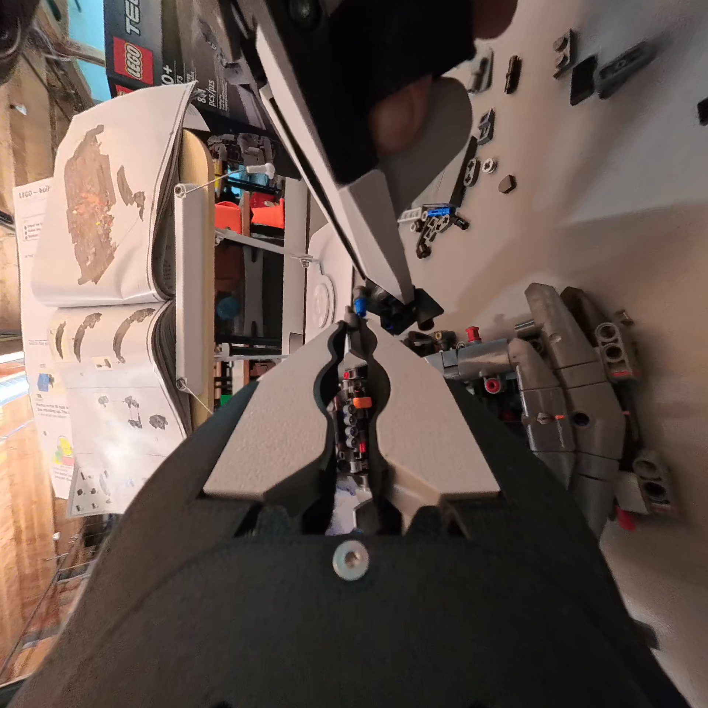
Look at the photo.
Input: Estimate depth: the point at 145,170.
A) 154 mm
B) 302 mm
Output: B
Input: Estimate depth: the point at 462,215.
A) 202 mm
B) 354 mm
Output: A
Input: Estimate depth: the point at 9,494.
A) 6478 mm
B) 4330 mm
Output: B
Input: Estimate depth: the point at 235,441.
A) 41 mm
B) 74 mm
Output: B
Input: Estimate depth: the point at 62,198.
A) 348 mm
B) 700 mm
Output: A
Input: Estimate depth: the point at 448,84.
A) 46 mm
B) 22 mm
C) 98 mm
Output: C
